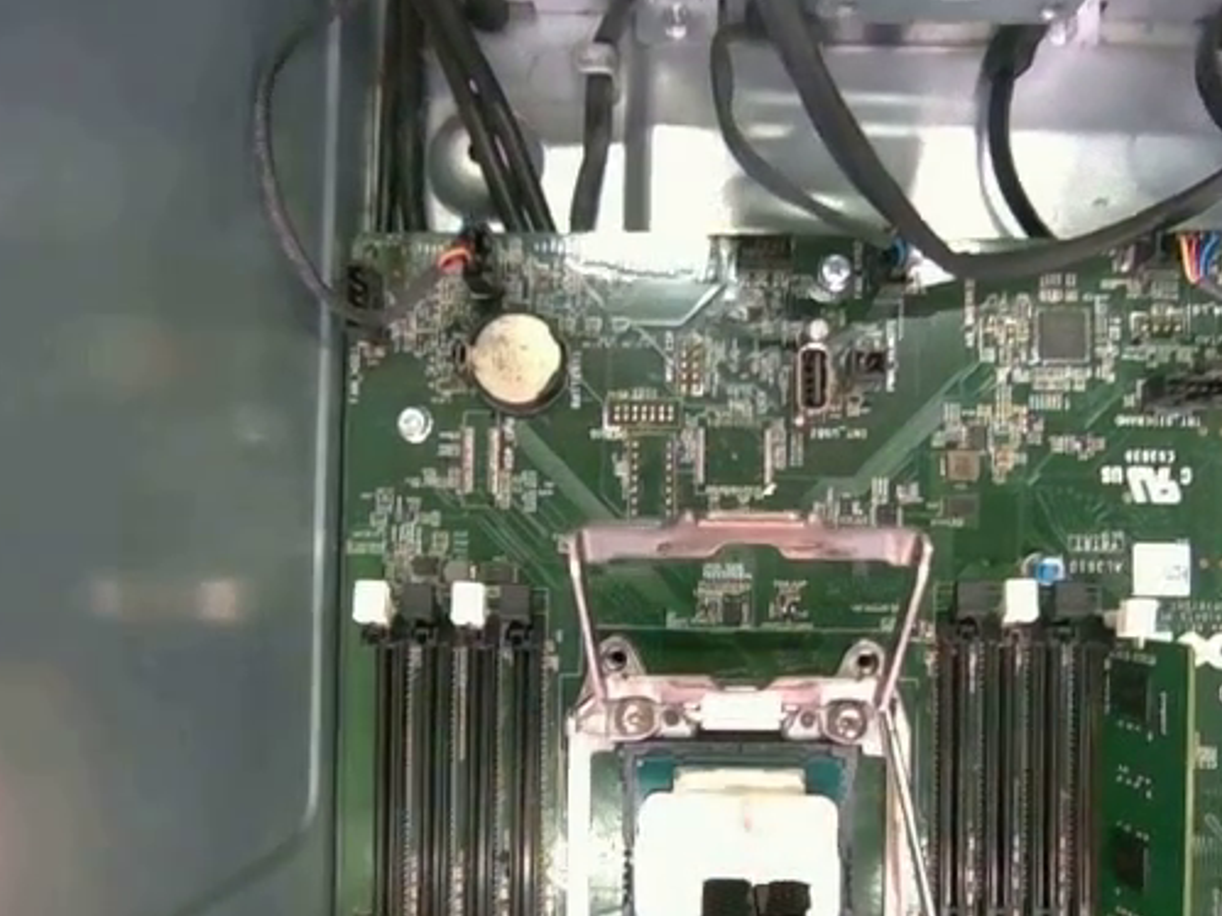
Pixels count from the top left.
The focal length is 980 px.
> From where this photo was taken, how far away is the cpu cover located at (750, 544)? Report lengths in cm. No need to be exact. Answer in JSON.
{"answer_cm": 22}
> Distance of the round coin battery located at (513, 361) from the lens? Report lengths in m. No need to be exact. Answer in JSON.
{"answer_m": 0.21}
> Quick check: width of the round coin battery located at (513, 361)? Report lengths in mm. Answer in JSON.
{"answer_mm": 23}
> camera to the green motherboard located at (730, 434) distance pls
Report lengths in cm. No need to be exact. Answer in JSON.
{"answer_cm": 22}
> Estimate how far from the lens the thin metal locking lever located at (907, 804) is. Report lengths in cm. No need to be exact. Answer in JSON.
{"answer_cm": 21}
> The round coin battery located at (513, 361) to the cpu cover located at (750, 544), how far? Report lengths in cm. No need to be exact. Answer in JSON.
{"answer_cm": 7}
